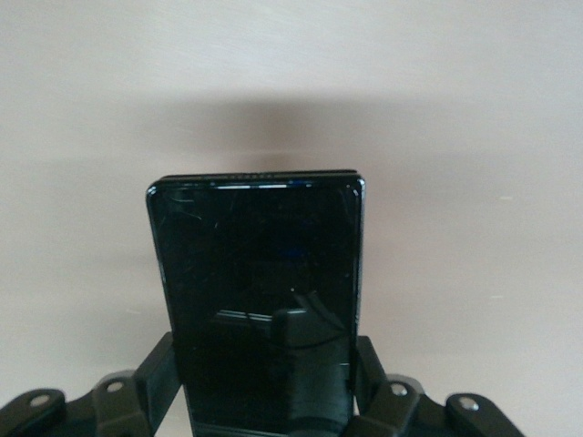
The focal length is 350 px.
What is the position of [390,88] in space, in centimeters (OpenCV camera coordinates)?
(5.7, -7.8, 20.8)

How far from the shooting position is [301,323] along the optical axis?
0.126m

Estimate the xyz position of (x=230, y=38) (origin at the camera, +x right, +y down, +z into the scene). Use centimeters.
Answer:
(-3.5, -10.1, 19.5)

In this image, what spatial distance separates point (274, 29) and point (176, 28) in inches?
2.12

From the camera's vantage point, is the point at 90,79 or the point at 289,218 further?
the point at 90,79

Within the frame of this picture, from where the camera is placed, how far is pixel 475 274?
258 mm

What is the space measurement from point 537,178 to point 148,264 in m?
0.270

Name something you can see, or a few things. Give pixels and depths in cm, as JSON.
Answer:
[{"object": "slim black glossy phone", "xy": [260, 301], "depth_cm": 12.3}]

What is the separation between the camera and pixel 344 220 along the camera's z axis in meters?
0.112

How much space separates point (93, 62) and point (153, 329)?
18.6 centimetres

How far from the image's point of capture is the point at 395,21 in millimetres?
194

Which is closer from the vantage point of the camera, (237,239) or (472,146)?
(237,239)

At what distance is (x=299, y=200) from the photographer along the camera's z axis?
110 millimetres

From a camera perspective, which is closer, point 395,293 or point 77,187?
point 77,187

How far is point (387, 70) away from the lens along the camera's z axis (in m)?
0.204

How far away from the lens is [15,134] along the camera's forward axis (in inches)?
8.26

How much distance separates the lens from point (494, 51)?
0.202 metres

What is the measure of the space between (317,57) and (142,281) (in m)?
0.190
